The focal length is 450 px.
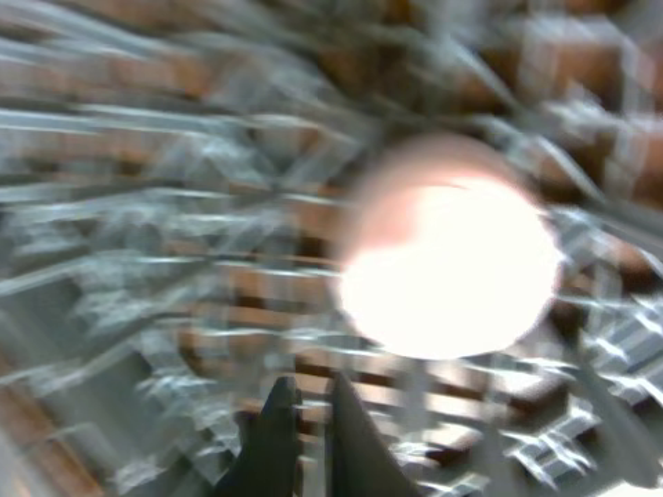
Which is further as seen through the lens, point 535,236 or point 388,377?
point 388,377

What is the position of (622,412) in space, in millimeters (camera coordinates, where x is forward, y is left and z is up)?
(192, -122, -69)

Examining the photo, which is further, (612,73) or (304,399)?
(304,399)

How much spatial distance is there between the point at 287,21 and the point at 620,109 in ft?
0.484

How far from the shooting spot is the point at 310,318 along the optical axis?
0.799ft

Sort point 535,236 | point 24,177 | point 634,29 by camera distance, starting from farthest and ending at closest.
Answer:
point 24,177 > point 634,29 > point 535,236

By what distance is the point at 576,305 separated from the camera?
0.662 feet

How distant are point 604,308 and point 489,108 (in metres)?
0.099

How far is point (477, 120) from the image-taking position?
0.651 feet

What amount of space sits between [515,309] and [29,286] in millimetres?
264

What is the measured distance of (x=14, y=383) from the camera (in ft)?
0.713

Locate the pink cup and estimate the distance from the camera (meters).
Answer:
[449,249], 0.117 meters

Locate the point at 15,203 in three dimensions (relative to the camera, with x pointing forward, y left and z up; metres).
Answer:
(0.262, 0.191, 0.027)

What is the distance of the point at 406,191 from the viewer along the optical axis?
118 millimetres

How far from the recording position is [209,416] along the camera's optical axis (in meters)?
0.266

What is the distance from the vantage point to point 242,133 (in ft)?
0.728

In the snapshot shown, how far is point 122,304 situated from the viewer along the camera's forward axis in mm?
261

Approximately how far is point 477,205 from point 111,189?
0.208 metres
